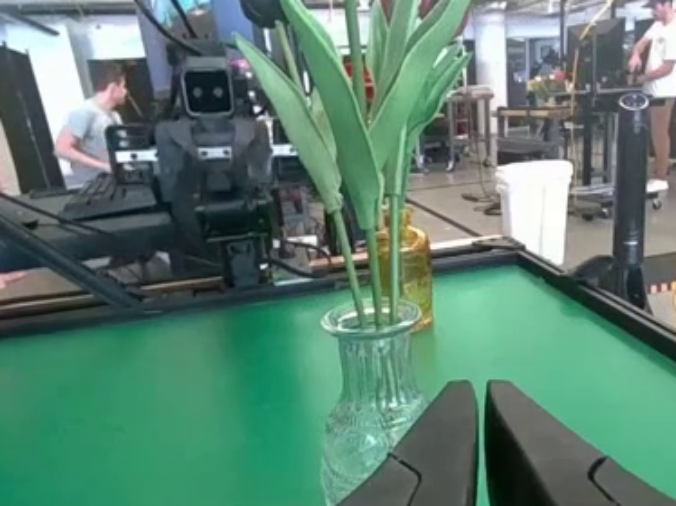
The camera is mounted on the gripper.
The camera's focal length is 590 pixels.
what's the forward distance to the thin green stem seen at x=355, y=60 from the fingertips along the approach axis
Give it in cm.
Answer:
Roughly 12 centimetres.
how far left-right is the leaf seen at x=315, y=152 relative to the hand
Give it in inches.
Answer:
Left by 3 inches.
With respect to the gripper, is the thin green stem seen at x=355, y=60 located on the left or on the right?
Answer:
Left.
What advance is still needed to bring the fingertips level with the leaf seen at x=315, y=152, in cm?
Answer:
Roughly 21 centimetres.
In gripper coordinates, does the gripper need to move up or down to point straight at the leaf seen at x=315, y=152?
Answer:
Up.
